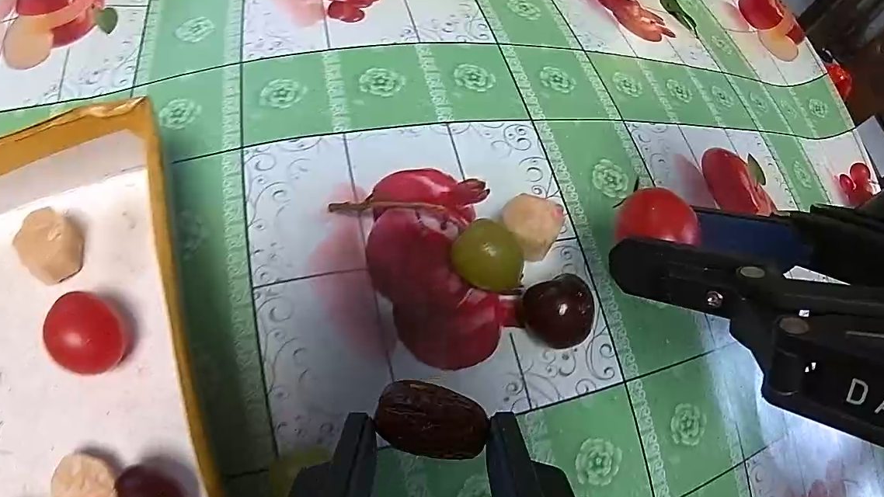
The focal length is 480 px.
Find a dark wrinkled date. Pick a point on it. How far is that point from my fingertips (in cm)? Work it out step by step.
Where the fingertips would meet: at (428, 427), depth ≈ 13.1 cm
Dark wrinkled date: at (424, 419), depth ≈ 11.3 cm
Forward = object depth - fingertip depth = 11.3 - 13.1 = -1.8 cm
Right of the fingertips ≈ -0.1 cm
Down from the fingertips ≈ -0.7 cm
Distance = √(forward² + right² + down²) = √((-1.8)² + (-0.1)² + (-0.7)²) = 1.9 cm
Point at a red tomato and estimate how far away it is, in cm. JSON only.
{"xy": [84, 328], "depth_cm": 13.1}
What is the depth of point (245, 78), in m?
0.21
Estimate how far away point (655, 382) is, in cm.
19.2
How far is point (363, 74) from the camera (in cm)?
21.8
